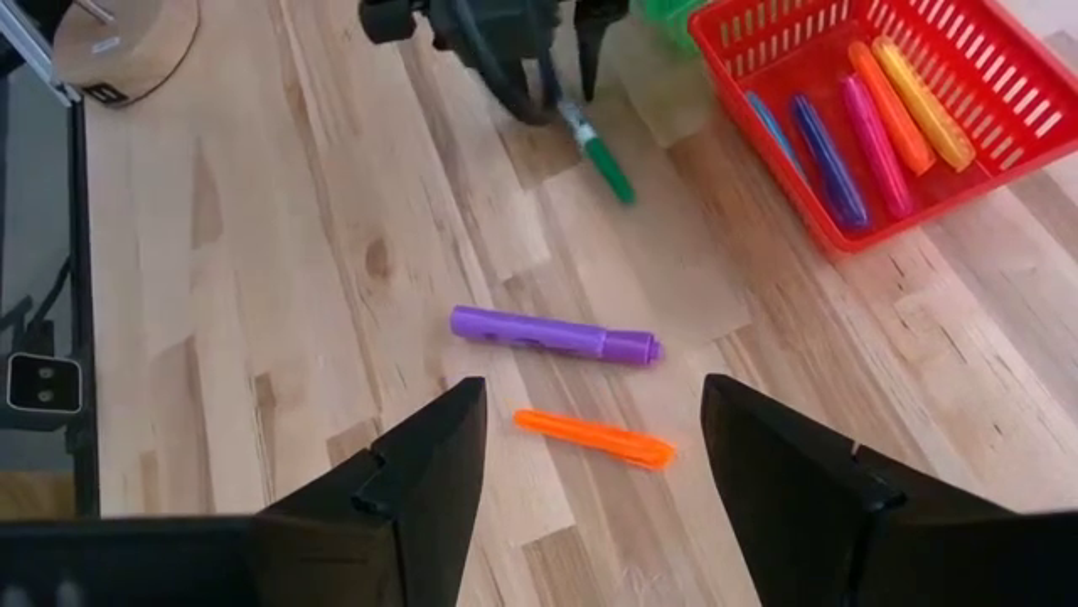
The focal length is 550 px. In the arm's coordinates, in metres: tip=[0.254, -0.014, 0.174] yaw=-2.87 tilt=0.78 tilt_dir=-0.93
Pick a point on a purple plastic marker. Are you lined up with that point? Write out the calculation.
Purple plastic marker: pixel (553, 338)
Going straight down, the gripper lands at: (696, 461)
Offset right in the image ≈ -0.068 m
Offset up in the image ≈ 0.065 m
Image right, in the arm's axes = (cos(yaw), sin(yaw)) = (cos(-2.87), sin(-2.87)) = (-0.963, -0.268)
Image up, in the arm's axes = (-sin(yaw), cos(yaw)) = (0.268, -0.963)
Move = offset right × image right + offset up × image up = -0.068 × (-0.963, -0.268) + 0.065 × (0.268, -0.963) = (0.083, -0.044) m
Target = tip + move = (0.254, -0.014) + (0.083, -0.044) = (0.337, -0.058) m
Length of the move = √(0.083² + (-0.044)²) = 0.094 m
Lined up (within 0.02 m)? 0.094 ≥ 0.02, so no
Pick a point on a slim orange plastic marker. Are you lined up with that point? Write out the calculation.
Slim orange plastic marker: pixel (593, 440)
Going straight down, the gripper lands at: (696, 461)
Offset right in the image ≈ -0.050 m
Offset up in the image ≈ 0.011 m
Image right, in the arm's axes = (cos(yaw), sin(yaw)) = (cos(-2.87), sin(-2.87)) = (-0.963, -0.268)
Image up, in the arm's axes = (-sin(yaw), cos(yaw)) = (0.268, -0.963)
Move = offset right × image right + offset up × image up = -0.050 × (-0.963, -0.268) + 0.011 × (0.268, -0.963) = (0.051, 0.003) m
Target = tip + move = (0.254, -0.014) + (0.051, 0.003) = (0.305, -0.011) m
Length of the move = √(0.051² + 0.003²) = 0.051 m
Lined up (within 0.02 m)? 0.051 ≥ 0.02, so no
